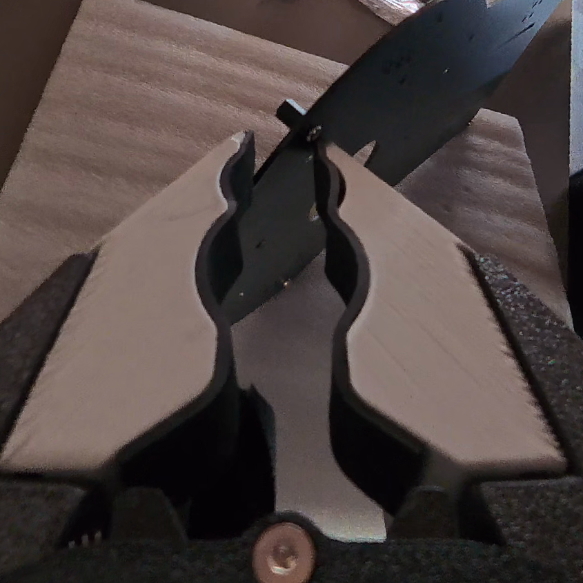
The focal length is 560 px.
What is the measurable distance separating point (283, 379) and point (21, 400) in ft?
0.61

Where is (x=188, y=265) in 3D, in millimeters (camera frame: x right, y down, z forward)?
(-17, -5, 93)

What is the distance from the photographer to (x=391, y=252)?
9.6 centimetres

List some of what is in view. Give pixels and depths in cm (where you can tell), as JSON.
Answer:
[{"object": "foam sheet", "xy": [131, 109], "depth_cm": 28.5}, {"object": "black plate", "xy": [410, 102]}]

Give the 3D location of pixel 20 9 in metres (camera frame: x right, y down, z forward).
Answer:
(-0.153, -0.159, 0.290)

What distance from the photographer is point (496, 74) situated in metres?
0.27

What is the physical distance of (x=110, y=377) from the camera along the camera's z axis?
76 millimetres

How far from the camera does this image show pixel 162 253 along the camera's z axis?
3.74 inches

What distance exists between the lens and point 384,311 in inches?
3.37

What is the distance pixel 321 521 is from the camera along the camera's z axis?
237 mm

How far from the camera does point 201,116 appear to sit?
29.9cm

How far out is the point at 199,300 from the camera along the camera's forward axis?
3.41 inches
